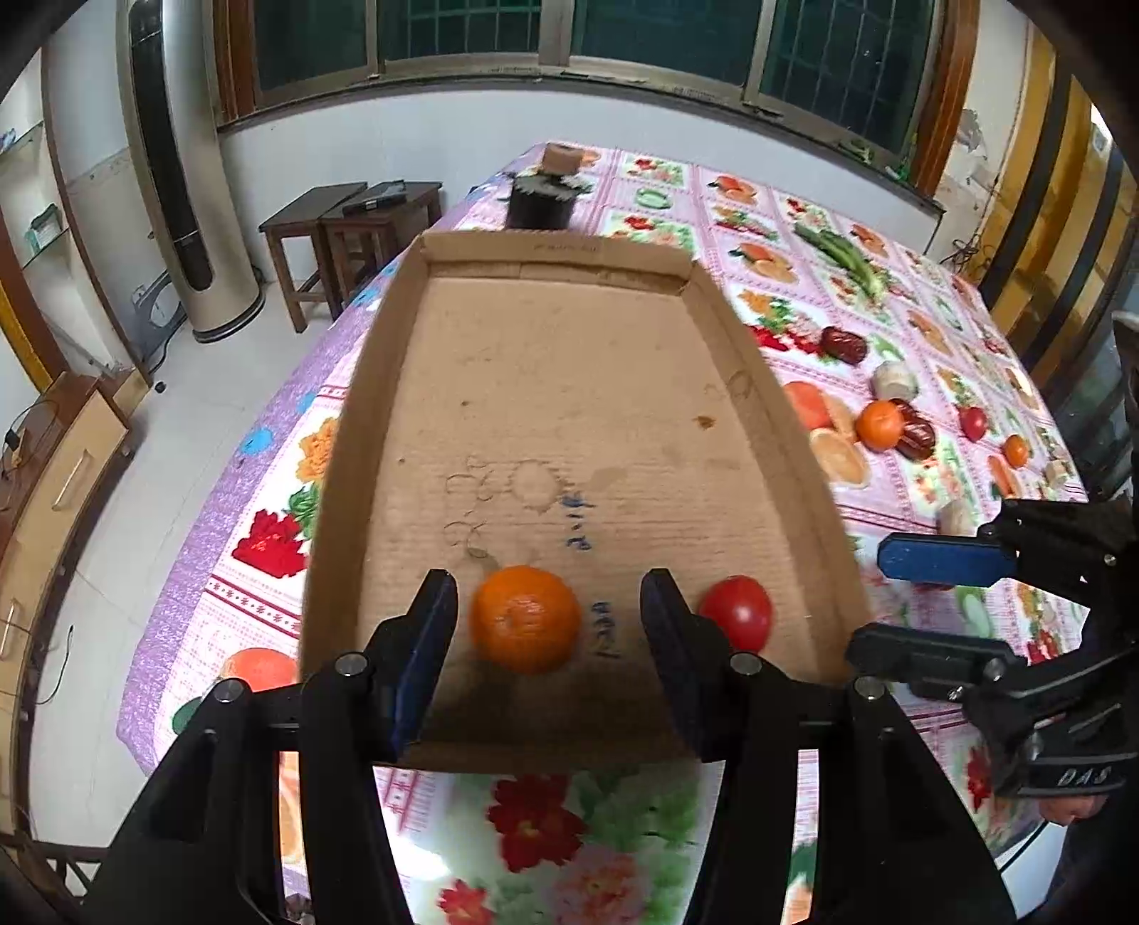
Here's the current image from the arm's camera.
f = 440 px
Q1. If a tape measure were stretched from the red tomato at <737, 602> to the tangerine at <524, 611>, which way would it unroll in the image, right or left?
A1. left

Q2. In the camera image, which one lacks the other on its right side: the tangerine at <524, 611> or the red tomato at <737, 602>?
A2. the red tomato

